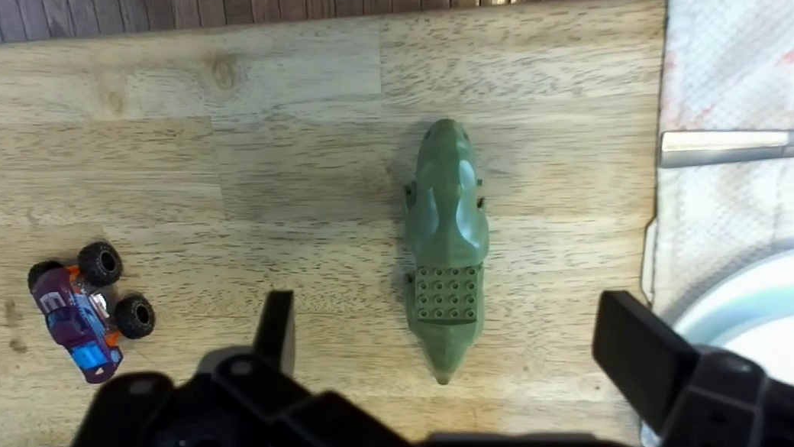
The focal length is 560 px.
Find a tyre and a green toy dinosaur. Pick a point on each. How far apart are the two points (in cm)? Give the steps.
Tyre: pixel (98, 260), depth: about 34.3 cm
Green toy dinosaur: pixel (448, 239), depth: about 27.4 cm
Difference in the image plane: about 20.1 cm
Depth difference = 34.3 - 27.4 = 6.9 cm
Distance = sqrt(difference in the image plane^2 + depth difference^2) = sqrt(20.1^2 + 6.9^2) = 21.3 cm
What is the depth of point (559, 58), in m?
0.28
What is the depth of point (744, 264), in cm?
30.5
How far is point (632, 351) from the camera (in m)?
0.14
